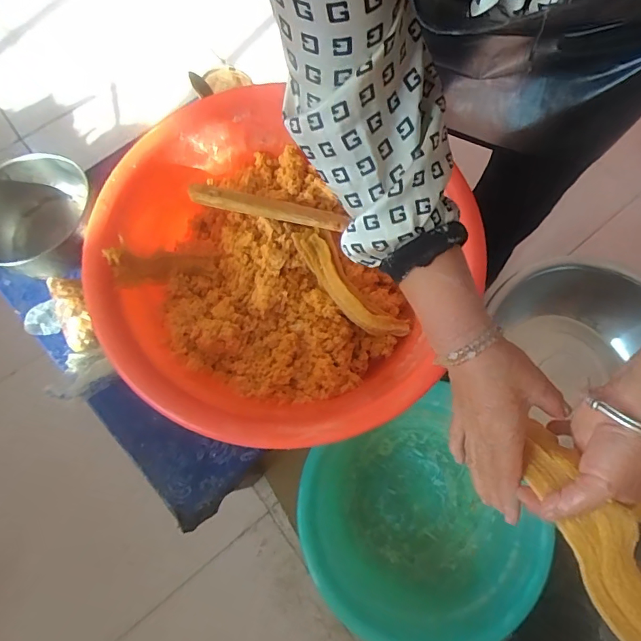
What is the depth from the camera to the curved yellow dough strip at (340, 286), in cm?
56.8
